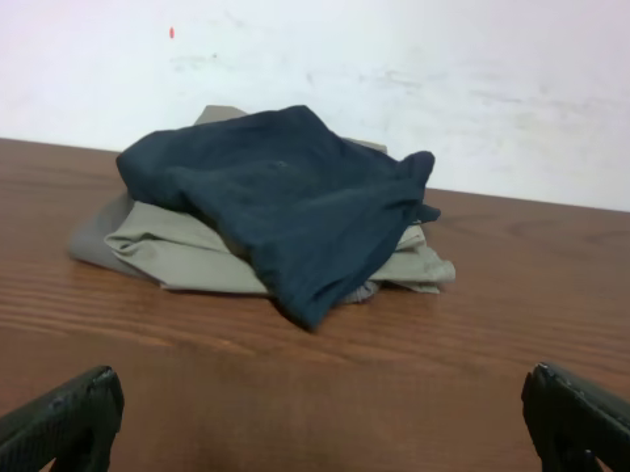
Q: In this picture, how far from the camera is the surface at (357, 240) (millimetres)? Format: JSON
A: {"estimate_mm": 360}
Q: Distance of the surface at (276, 57) from the lens (millimetres)? Format: JSON
A: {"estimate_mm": 534}
Q: Find the distance between the surface at (96, 197) and the camera. Give it in millimetres. Format: JSON
A: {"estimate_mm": 498}
Q: Is the camera closer to the surface at (183, 314) than to the surface at (610, 404)? Format: JSON
A: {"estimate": false}
Q: From this vantage point, how far off is the surface at (100, 399) (millimetres)? Format: JSON
A: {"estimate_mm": 87}
Q: How much distance separates the camera from the surface at (147, 232) (millimetres)? Format: JSON
A: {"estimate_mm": 365}
